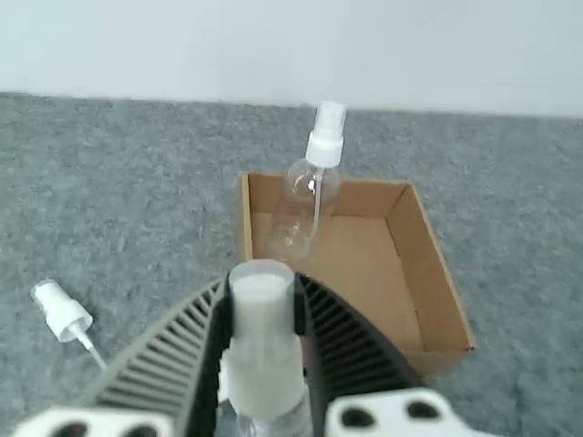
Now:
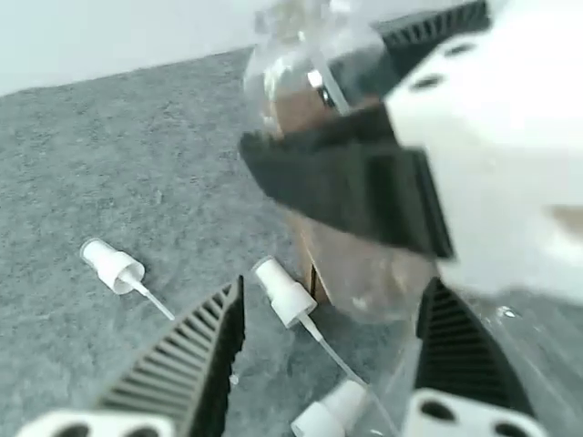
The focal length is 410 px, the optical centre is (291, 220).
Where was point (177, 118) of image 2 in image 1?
[154, 163]
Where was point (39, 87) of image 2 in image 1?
[20, 94]
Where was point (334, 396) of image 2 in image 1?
out of view
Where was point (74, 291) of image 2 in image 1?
[16, 328]
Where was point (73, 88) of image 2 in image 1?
[55, 103]
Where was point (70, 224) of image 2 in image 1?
[25, 254]
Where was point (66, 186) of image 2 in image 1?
[29, 211]
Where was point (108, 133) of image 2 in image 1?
[83, 163]
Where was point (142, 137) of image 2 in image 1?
[116, 174]
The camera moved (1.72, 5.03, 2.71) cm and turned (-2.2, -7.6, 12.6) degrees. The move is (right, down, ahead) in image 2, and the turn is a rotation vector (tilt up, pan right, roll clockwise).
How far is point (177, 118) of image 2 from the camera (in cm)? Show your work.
Match in image 1: (154, 163)
Lens distortion: small
Without the rotation = (154, 163) rotated by (2.2, 7.6, -12.6) degrees = (201, 174)
Parallax in y = 174 - 118 = 56 px
Pixels from centre = 174 - 220 = -46 px
Depth = (focal length × move down - pixels from centre × move ahead) / parallax = (410 × 5.03 - (-46) × 2.71) / 56 = (2062.3 - (-124.66)) / 56 = 2186.96 / 56 = 39.1 cm
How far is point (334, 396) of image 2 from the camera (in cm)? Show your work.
Match in image 1: out of view, so can't triangulate
Estimated depth ≈ 23.1 cm
